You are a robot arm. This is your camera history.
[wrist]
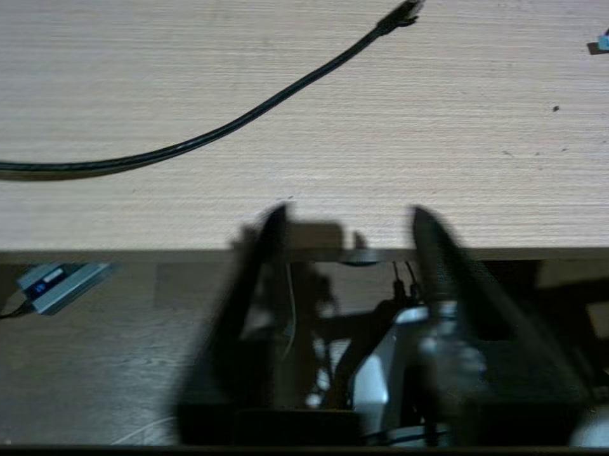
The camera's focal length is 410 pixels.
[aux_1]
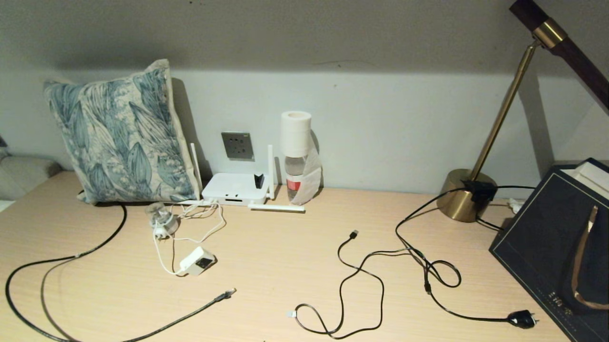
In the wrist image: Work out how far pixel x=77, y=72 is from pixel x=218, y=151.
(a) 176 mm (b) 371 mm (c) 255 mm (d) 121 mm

(d)

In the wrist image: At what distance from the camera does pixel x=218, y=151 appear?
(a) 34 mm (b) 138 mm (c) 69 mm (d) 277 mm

(d)

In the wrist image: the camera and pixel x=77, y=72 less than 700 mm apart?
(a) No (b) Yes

(b)

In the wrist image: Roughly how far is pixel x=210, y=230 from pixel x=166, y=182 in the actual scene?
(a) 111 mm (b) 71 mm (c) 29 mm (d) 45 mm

(d)

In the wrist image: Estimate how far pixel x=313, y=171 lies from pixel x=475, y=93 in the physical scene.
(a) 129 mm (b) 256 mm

(a)

